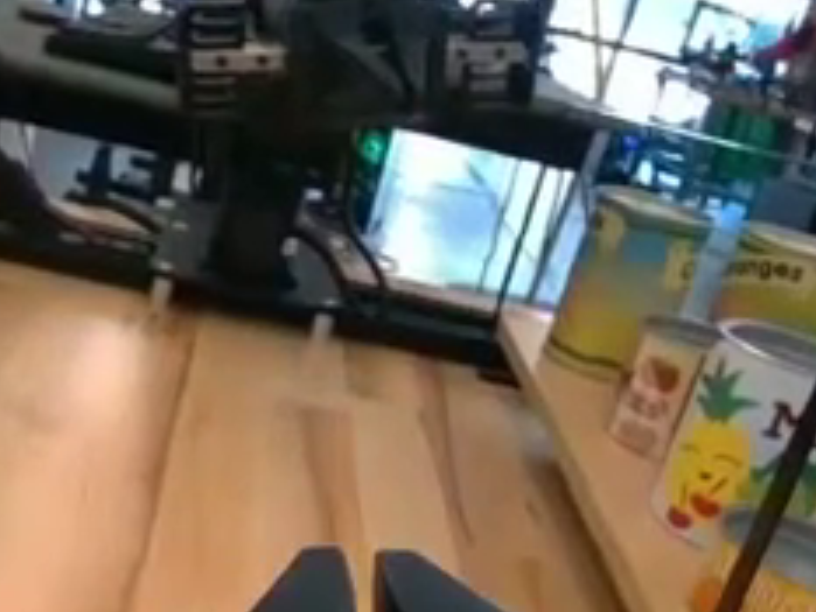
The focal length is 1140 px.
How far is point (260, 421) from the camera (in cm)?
60.1
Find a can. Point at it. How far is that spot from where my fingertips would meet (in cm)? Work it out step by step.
Where the fingertips would meet: pixel (371, 591), depth ≈ 10.9 cm
Can: pixel (628, 285), depth ≈ 62.2 cm
Forward = object depth - fingertip depth = 62.2 - 10.9 = 51.3 cm
Right of the fingertips ≈ 19.0 cm
Down from the fingertips ≈ -8.0 cm
Total distance = sqrt(forward^2 + right^2 + down^2) = sqrt(51.3^2 + 19.0^2 + (-8.0)^2) = 55.3 cm
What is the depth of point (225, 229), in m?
0.747
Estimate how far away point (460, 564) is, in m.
0.505
